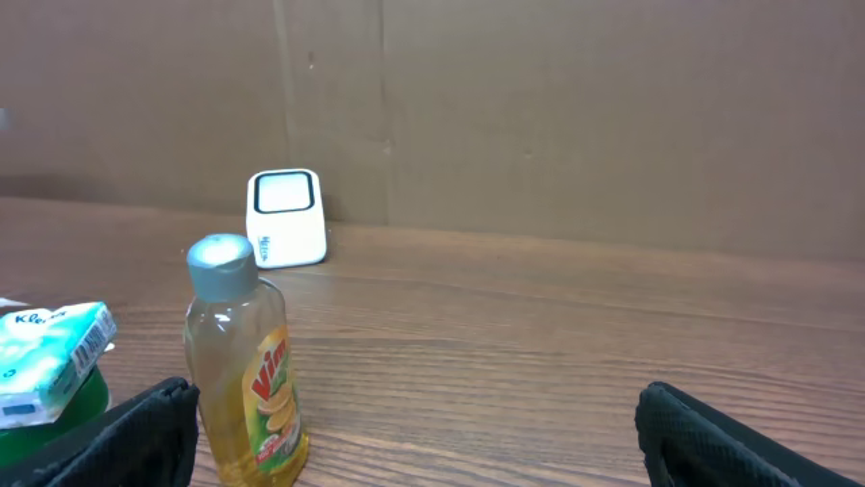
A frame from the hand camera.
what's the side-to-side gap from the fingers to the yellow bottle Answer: left: 9.9 cm
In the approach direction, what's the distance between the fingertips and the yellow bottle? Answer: 10.9 cm
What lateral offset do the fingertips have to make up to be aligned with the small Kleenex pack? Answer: left: 20.0 cm
